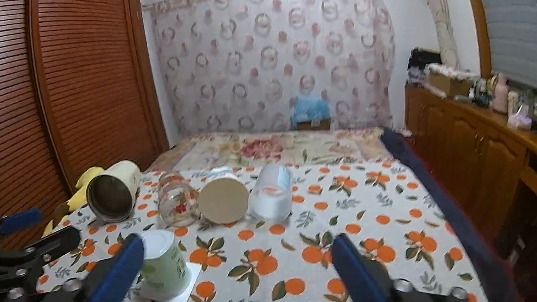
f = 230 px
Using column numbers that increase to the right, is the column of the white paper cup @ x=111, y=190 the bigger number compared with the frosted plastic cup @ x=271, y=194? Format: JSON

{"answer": "no"}

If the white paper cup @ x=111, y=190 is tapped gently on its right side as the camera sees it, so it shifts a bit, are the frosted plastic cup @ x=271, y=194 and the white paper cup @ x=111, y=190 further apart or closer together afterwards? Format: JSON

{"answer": "further apart"}

